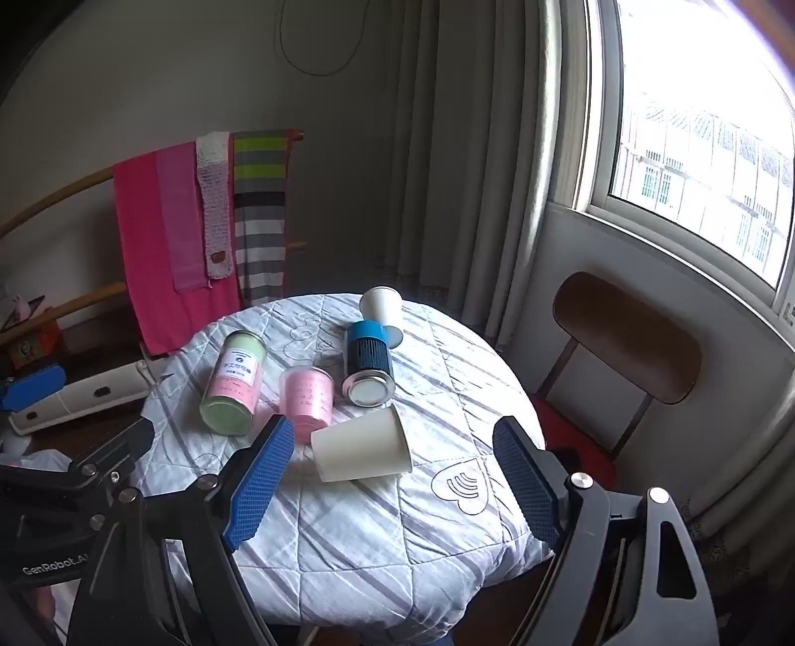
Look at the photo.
* **the pink cup located at (x=304, y=386) actual length:** 3.6 inches
* **the white paper cup located at (x=368, y=445) vs the pink cup located at (x=304, y=386) farther:** the pink cup
